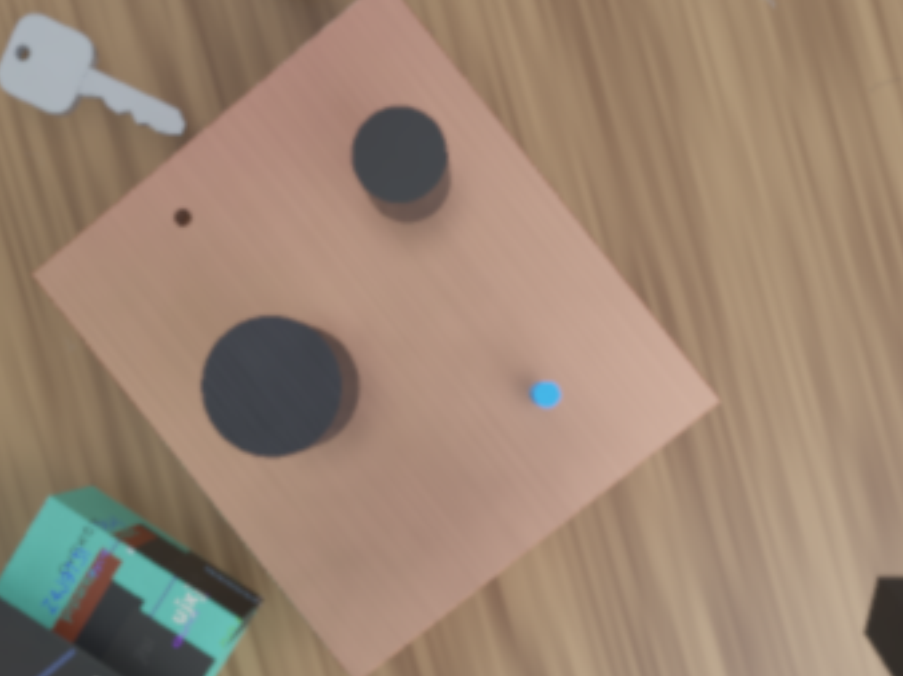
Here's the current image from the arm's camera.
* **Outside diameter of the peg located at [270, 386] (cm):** 2.7
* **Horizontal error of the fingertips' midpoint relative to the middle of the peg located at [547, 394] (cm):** 3.0
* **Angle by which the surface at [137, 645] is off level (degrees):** 0
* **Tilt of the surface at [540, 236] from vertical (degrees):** 90
